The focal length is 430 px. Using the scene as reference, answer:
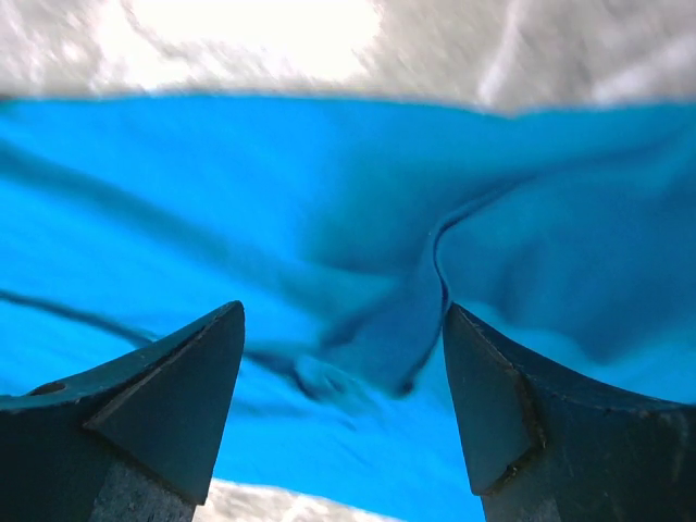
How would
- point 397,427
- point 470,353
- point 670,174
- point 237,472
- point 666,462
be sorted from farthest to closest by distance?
point 237,472
point 397,427
point 670,174
point 470,353
point 666,462

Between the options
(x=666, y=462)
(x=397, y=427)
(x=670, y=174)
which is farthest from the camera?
(x=397, y=427)

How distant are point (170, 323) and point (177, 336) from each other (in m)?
0.106

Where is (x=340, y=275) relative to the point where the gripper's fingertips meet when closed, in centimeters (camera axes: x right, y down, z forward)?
(-0.1, -1.2, 2.2)

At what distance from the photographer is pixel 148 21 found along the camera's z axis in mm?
145

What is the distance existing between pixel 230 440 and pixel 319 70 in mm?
202

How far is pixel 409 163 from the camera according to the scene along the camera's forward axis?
0.467 ft

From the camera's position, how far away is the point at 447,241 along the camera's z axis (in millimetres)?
154

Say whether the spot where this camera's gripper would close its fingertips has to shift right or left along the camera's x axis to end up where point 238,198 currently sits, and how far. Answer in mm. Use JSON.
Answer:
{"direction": "left", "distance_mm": 40}

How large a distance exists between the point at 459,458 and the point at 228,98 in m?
0.189

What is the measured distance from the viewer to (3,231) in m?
0.200

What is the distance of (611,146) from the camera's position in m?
0.130

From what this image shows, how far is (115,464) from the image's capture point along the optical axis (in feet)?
0.233

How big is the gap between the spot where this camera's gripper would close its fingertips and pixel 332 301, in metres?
0.030

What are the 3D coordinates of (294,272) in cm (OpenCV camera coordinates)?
(-2.6, 0.5, 17.5)

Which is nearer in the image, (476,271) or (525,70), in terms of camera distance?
(525,70)

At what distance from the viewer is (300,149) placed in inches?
5.83

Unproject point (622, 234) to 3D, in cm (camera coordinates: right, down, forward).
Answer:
(8.9, -0.8, 14.1)

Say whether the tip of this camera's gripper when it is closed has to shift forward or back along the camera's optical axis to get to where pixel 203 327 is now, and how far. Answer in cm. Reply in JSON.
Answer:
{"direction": "back", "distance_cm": 3.5}

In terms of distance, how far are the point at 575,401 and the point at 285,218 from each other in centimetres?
12.2

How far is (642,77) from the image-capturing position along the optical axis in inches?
4.81

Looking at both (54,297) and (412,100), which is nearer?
(412,100)

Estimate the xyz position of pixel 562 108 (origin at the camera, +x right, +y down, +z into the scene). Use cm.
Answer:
(6.3, -4.6, 13.0)

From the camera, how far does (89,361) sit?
232mm

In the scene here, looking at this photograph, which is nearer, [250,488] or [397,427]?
[397,427]

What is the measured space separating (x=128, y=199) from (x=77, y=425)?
0.133m

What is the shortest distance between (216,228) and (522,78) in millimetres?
122
